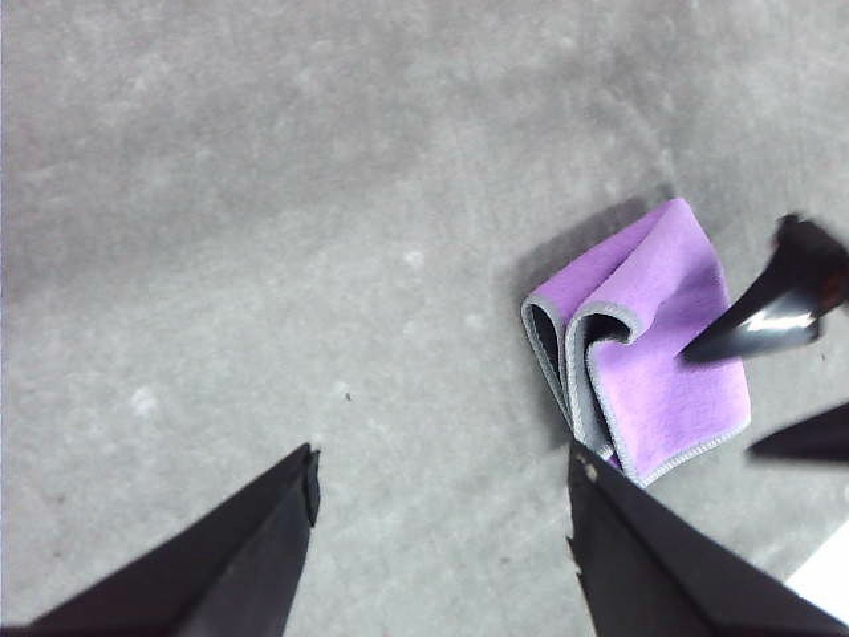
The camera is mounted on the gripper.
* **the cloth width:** 4.3 inches.
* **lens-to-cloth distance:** 11.7 inches.
